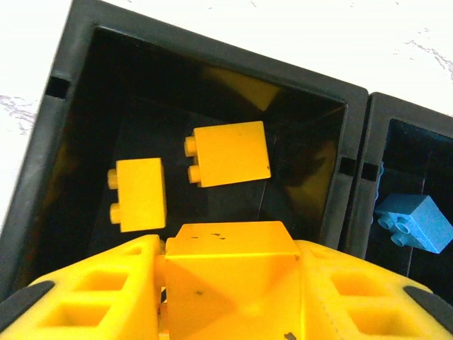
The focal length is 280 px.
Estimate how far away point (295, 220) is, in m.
0.133
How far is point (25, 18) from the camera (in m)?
0.166
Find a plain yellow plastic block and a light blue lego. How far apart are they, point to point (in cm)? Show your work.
Plain yellow plastic block: at (228, 152), depth ~ 14.8 cm
Light blue lego: at (413, 217), depth ~ 16.7 cm
Gap across the image ~ 11.9 cm
Depth gap = 16.7 - 14.8 = 1.9 cm
Total distance = sqrt(gap across the image**2 + depth gap**2) = sqrt(11.9**2 + 1.9**2) = 12.1 cm
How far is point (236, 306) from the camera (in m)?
0.077
